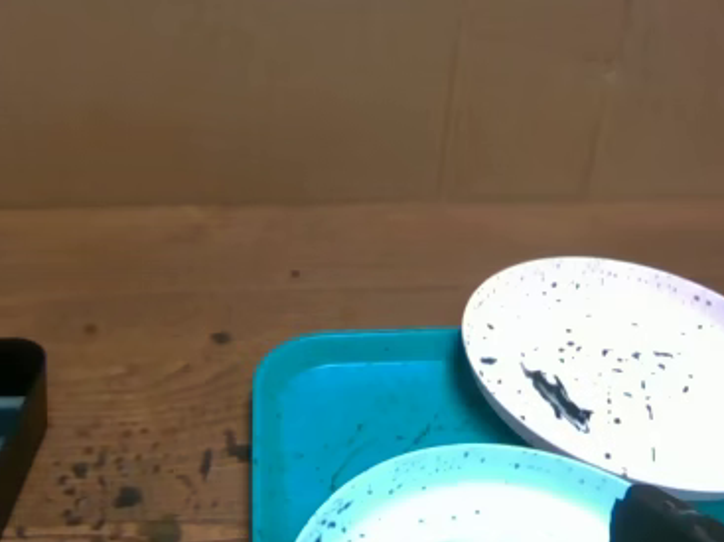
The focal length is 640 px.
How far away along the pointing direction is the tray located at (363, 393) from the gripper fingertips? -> ~23.4 centimetres.
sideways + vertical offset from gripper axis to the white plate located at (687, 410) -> 20.8 centimetres right / 13.9 centimetres down.
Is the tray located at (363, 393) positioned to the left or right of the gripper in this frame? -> Right.
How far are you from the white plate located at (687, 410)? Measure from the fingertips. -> ~32.6 centimetres.
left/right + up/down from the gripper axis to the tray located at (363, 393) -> 3.6 centimetres right / 14.5 centimetres down.
